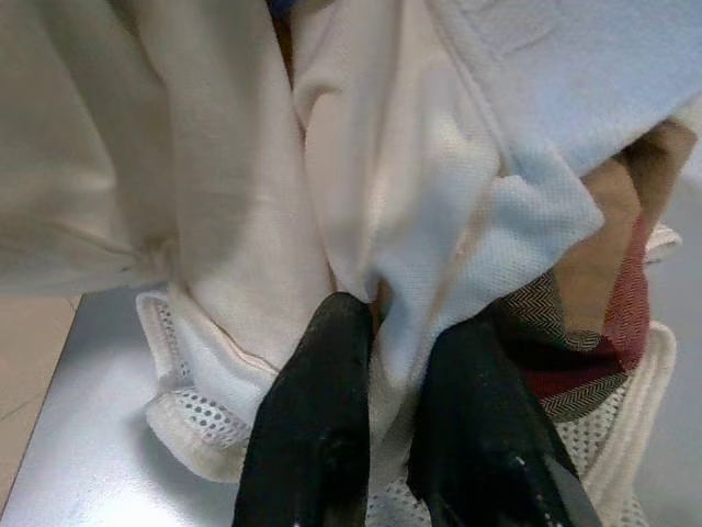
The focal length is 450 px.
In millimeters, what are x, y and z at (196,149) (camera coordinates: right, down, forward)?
(-35, -24, 98)

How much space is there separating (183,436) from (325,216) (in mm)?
85

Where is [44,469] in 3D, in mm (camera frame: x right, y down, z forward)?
(-110, 76, 157)

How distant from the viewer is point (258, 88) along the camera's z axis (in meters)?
0.096

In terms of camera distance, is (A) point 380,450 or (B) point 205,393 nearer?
(A) point 380,450

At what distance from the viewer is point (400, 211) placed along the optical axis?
7.3 cm

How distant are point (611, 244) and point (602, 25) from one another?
0.038 meters

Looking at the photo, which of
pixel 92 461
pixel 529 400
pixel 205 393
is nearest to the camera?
pixel 529 400

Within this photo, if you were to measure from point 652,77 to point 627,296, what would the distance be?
4.2cm

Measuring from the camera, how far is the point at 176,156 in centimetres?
10.1

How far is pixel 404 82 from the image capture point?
0.240 ft

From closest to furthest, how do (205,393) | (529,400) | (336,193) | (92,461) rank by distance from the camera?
1. (529,400)
2. (336,193)
3. (205,393)
4. (92,461)

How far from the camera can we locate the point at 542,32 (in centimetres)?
6.5

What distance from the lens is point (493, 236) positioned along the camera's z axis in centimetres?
6.7

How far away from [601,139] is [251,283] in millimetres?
76

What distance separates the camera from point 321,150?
89mm

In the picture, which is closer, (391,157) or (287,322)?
(391,157)

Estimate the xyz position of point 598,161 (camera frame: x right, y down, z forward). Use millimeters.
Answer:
(37, -15, 66)

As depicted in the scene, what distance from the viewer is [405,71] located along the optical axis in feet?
0.239

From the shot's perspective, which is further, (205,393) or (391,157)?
(205,393)

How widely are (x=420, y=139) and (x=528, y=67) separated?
0.019 metres

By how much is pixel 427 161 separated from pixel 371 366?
3.5 cm

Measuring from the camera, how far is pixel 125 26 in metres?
0.090
